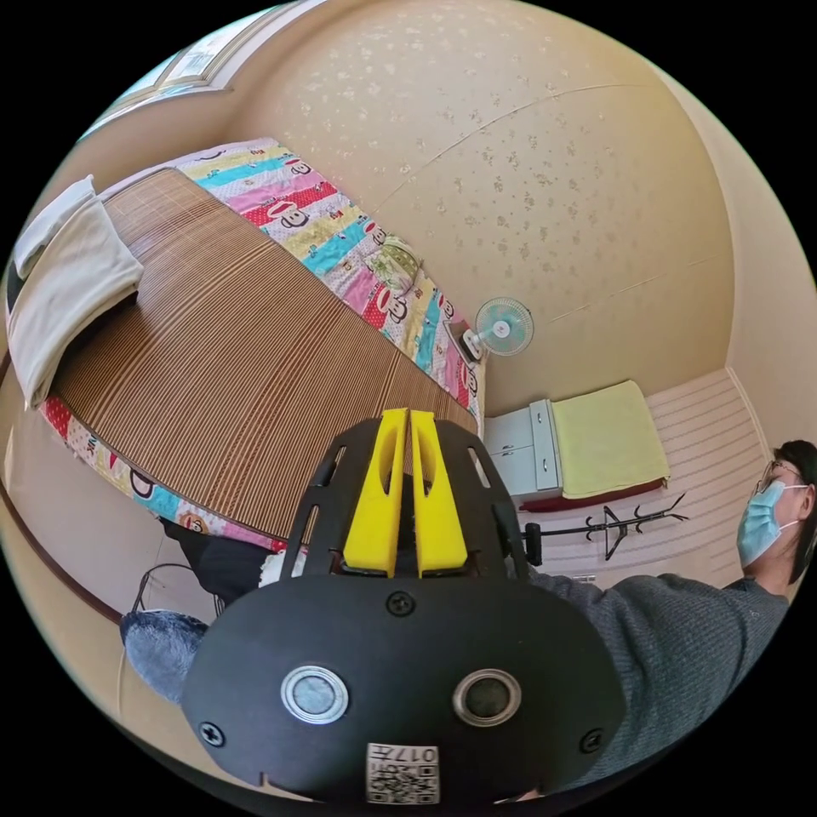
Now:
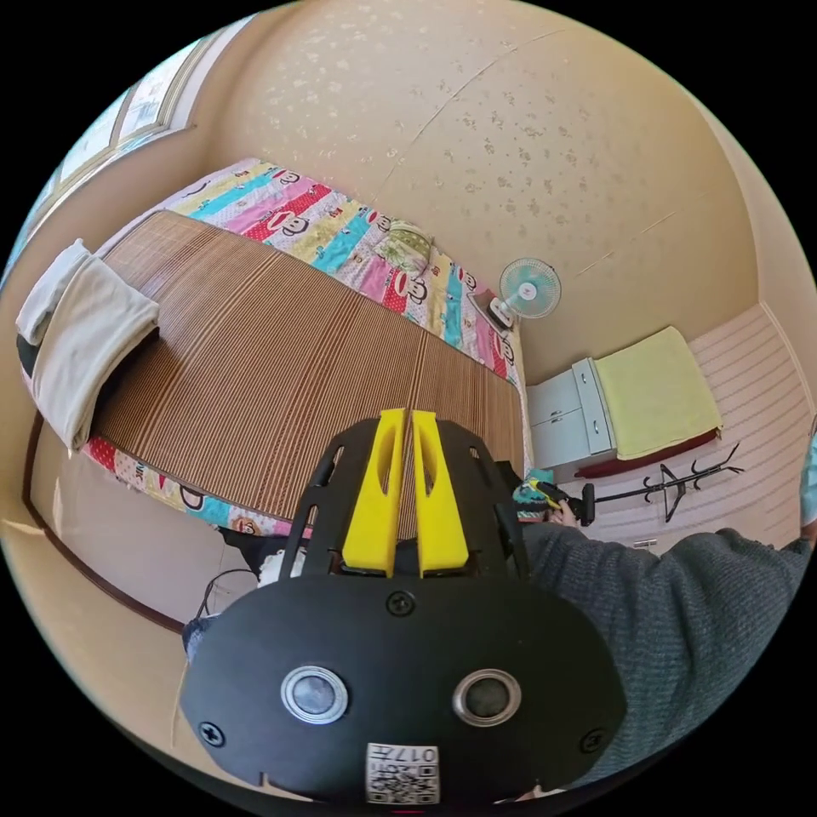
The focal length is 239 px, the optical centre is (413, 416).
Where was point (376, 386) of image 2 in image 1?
[343, 398]
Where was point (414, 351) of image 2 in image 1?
[385, 369]
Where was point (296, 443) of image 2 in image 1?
[255, 444]
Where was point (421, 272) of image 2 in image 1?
[405, 292]
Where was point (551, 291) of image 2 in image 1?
[524, 333]
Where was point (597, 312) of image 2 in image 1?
[562, 358]
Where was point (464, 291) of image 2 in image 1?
[441, 318]
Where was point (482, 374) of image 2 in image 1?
[446, 401]
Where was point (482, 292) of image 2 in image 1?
[457, 322]
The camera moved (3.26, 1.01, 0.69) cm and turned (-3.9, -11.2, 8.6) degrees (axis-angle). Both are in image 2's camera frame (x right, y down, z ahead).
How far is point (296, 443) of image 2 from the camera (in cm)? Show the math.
Match in image 1: (255, 444)
Lens distortion: too large to triangulate
Depth by eye ~ 56.2 cm
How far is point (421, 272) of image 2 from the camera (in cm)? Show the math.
Match in image 1: (405, 292)
Lens distortion: too large to triangulate
Depth by eye ~ 111.9 cm
